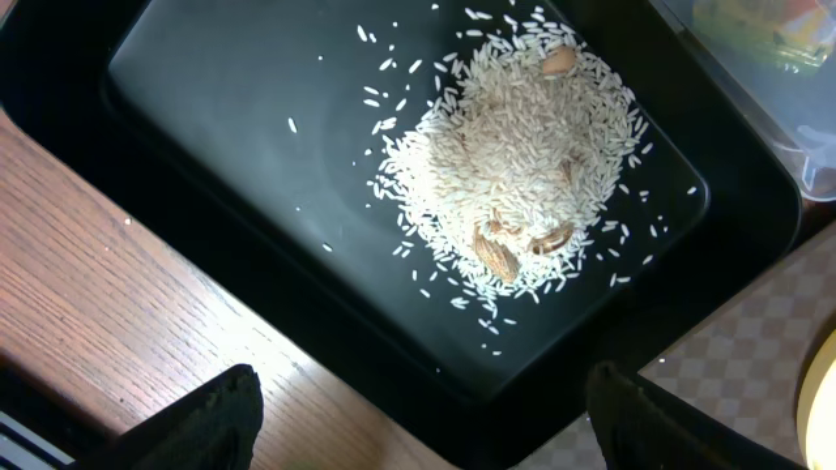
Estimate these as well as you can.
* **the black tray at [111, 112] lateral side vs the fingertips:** left
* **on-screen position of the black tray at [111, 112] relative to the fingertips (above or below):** above
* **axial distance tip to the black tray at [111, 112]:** 12.5 centimetres
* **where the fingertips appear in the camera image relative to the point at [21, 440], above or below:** above
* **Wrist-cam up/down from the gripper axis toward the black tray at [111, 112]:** up
